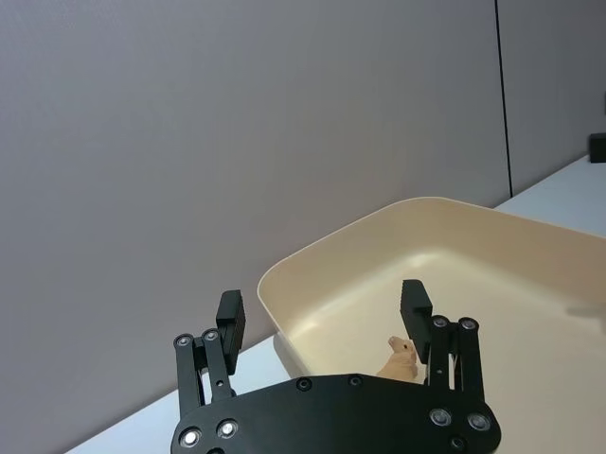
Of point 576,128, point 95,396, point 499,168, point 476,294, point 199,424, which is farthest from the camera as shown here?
point 576,128

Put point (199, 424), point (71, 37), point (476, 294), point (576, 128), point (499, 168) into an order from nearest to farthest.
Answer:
1. point (199, 424)
2. point (71, 37)
3. point (476, 294)
4. point (499, 168)
5. point (576, 128)

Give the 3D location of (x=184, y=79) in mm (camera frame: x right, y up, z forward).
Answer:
(-98, 124, 307)

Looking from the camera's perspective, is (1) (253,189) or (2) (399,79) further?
(2) (399,79)

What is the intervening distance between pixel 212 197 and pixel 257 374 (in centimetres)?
18.0

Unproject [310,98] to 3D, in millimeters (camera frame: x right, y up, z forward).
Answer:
(8, 128, 368)

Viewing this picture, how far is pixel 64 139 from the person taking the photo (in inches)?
10.97

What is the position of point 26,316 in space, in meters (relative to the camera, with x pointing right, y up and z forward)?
(-0.223, -0.071, 0.299)

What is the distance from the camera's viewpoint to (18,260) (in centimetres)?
28.5

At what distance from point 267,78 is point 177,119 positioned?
9.1 cm

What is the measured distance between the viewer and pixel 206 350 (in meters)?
0.152

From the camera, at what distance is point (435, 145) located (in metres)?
0.467

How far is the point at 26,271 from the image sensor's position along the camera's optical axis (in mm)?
290

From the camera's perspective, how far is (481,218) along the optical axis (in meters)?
0.389

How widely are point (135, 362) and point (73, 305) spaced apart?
3.28 inches

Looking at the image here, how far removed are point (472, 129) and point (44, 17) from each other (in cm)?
46.7

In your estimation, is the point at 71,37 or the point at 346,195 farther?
the point at 346,195

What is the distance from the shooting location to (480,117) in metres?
0.493

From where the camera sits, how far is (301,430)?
110mm

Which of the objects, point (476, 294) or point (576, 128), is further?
point (576, 128)

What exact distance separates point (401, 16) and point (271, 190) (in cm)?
23.3

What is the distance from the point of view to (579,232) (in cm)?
30.6

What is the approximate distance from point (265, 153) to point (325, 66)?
0.344ft
